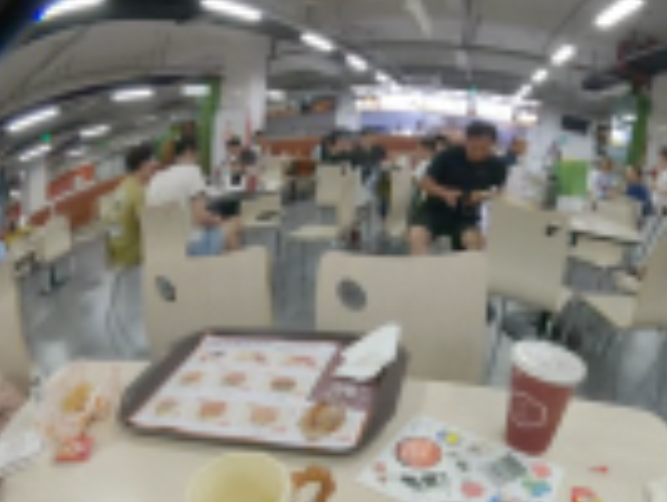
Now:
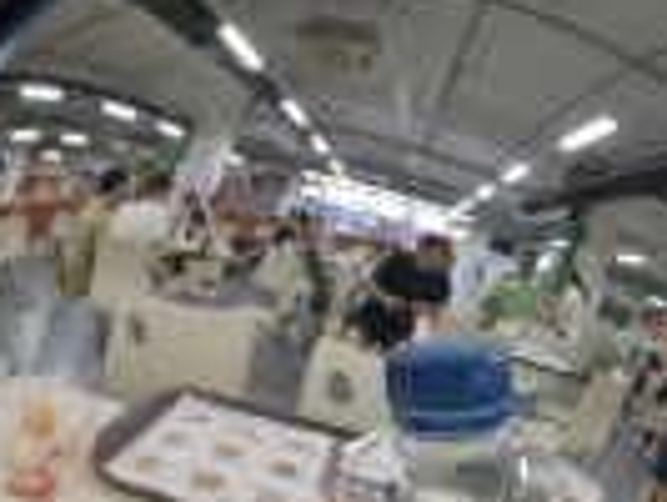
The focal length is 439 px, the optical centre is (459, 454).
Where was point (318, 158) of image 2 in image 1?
[361, 74]
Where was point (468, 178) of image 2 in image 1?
[520, 65]
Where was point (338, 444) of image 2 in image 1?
[340, 350]
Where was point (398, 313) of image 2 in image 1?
[460, 205]
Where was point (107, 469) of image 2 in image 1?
[132, 420]
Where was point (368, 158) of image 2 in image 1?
[413, 63]
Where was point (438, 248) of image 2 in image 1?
[487, 136]
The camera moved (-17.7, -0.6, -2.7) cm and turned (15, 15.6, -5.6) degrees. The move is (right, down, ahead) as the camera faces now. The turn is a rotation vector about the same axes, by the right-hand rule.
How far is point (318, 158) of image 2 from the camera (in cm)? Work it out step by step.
In image 1: (361, 74)
Lens distortion: too large to triangulate
Depth by eye ≈ 609.2 cm
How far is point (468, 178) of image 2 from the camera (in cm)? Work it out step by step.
In image 1: (520, 65)
Lens distortion: too large to triangulate
Depth by eye ≈ 647.4 cm
